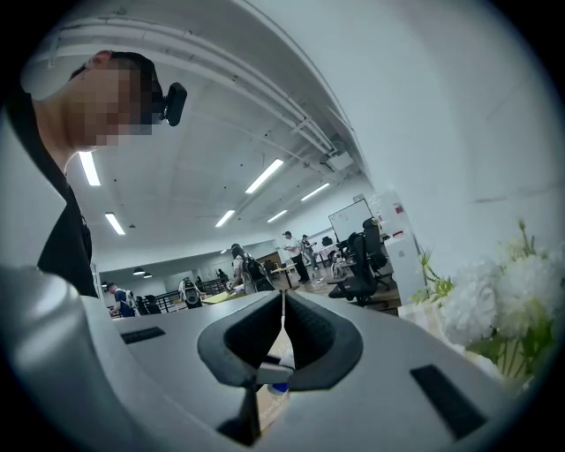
Operator: For this image, determine the depth of pixel (223,112). Use cm. Round it. Just the number.
Robot: 187
Operator: Pixel (304,280) to pixel (382,214), how far (cm)? Round it. Just the number.
Robot: 361
Operator: Of the two, pixel (232,234) and pixel (199,199), which is closest to the camera?
Robot: pixel (199,199)
Operator: I'd like the distance from the camera to pixel (341,238). Use cm. Round it. Just the number.
Robot: 388
